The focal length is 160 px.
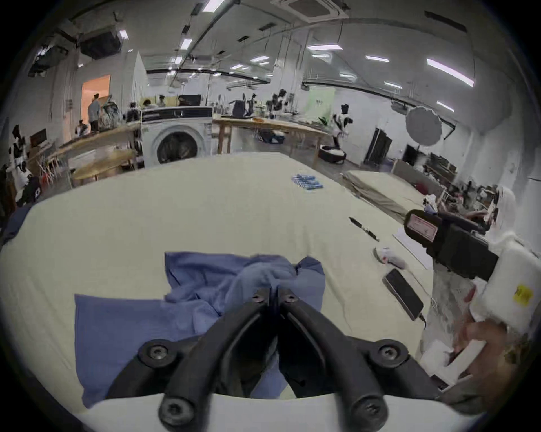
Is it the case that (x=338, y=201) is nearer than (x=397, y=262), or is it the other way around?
(x=397, y=262)

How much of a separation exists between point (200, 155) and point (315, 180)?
3.208ft

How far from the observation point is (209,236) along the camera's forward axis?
38.7 centimetres

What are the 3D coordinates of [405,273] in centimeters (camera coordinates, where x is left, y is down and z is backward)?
(-41.1, 17.6, -35.8)

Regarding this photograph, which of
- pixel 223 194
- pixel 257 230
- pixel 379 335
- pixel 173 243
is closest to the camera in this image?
pixel 379 335

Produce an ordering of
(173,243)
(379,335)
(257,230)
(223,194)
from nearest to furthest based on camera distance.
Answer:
(379,335)
(173,243)
(257,230)
(223,194)

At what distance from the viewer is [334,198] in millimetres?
714

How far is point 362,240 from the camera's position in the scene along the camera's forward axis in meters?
0.472

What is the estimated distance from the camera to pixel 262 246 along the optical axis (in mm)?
392

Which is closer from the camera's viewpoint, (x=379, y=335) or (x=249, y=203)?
(x=379, y=335)

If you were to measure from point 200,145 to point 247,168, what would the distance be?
2.132 feet

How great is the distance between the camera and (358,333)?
0.750 ft

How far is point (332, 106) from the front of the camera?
4.112m

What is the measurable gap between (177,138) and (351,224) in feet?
4.259

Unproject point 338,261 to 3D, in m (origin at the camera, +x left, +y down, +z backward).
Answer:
(-0.176, 0.118, -0.383)

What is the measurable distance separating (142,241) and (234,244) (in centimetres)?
24.3

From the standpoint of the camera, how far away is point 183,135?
1.035m

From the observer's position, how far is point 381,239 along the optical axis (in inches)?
19.29

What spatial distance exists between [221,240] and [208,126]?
111.2 centimetres

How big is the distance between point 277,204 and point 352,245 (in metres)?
0.289

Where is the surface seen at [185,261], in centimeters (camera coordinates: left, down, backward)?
(16.9, 8.9, -28.3)

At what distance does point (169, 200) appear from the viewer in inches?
19.31

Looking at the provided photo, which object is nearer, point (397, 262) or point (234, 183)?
point (397, 262)
